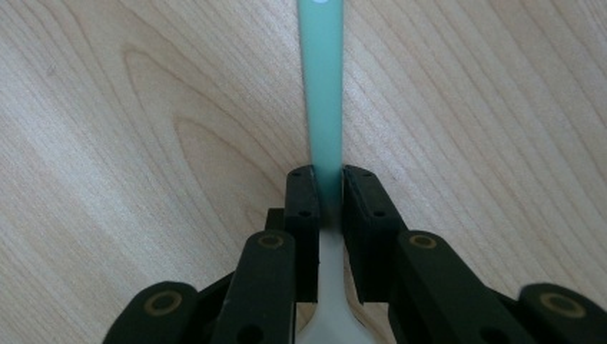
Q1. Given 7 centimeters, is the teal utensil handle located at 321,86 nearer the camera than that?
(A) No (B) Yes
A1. (A) No

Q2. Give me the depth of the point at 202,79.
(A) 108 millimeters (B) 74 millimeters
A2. (A) 108 millimeters

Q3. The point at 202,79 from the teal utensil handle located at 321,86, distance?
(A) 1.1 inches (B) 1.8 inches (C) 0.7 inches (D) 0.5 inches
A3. (B) 1.8 inches

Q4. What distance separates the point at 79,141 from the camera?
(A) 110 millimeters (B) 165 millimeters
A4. (A) 110 millimeters

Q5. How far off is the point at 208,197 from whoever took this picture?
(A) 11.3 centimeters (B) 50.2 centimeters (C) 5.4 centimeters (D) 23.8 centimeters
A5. (A) 11.3 centimeters

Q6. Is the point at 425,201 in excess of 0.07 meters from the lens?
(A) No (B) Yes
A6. (B) Yes

